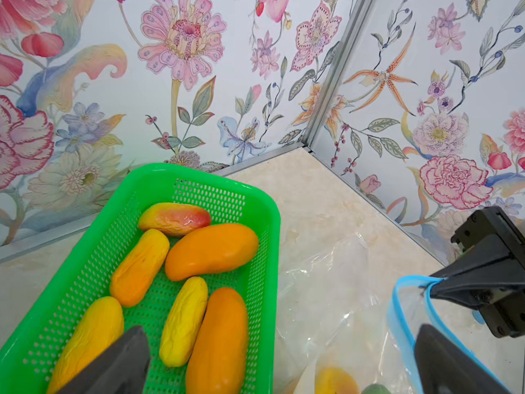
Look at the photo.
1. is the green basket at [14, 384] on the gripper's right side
no
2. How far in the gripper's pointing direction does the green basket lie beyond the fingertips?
about 3.4 inches
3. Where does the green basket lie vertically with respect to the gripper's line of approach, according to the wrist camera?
6.9 inches down
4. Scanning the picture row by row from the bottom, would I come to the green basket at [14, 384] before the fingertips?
yes
